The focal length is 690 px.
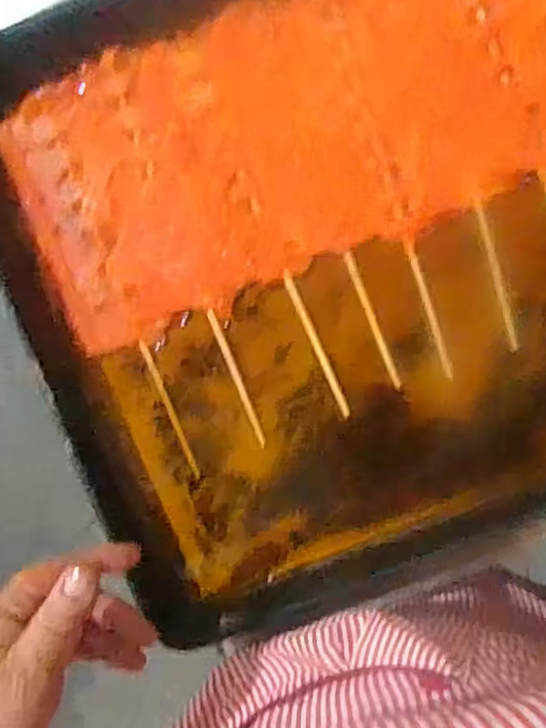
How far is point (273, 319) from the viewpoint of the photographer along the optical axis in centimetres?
48.5

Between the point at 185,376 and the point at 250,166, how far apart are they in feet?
0.486

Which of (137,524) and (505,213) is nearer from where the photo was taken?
(505,213)

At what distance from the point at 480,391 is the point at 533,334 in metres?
0.055

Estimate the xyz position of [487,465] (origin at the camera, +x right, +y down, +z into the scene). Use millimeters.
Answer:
(156, 74, 470)

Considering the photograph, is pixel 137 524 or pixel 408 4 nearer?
pixel 408 4

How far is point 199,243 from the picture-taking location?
48.6 cm

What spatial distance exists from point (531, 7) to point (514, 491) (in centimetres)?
32.2

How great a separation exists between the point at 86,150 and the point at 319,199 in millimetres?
156

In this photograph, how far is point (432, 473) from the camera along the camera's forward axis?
1.564 feet

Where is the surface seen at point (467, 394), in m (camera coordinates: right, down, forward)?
(0.140, 0.024, 0.472)

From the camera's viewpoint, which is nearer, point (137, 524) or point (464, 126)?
point (464, 126)

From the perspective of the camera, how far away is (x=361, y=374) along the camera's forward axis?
0.480 m

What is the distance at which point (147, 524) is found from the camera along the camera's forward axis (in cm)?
50.3

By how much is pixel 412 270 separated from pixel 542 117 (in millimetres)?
130

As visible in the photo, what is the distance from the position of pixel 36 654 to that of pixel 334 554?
21.6 cm

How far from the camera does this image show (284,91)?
0.469 meters

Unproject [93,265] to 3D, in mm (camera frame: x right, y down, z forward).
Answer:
(-115, -63, 494)

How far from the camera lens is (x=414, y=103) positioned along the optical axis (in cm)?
45.5

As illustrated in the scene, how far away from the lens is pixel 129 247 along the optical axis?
49.1cm

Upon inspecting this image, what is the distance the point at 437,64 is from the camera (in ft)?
1.483
